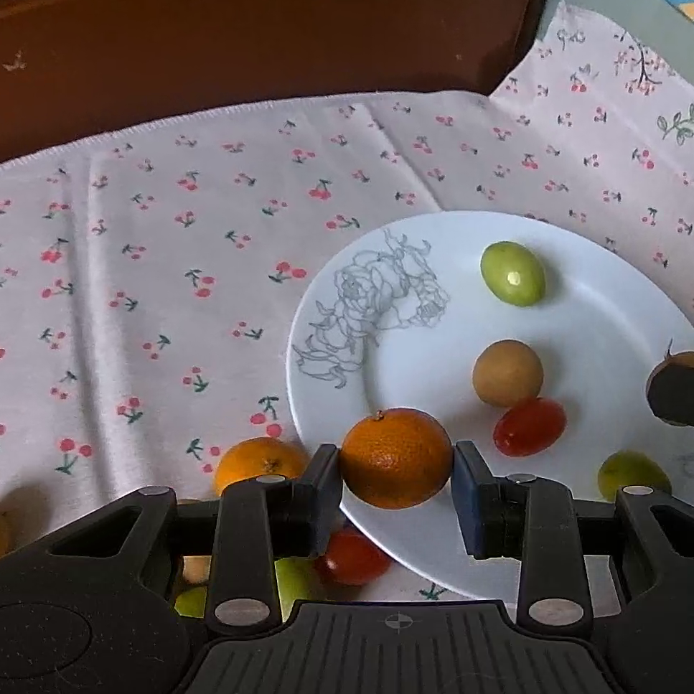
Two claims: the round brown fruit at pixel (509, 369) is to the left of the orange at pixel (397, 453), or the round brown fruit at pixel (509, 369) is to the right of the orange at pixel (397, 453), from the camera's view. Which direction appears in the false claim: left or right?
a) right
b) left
b) left

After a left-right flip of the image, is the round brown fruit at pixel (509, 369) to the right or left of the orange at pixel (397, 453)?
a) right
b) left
b) left

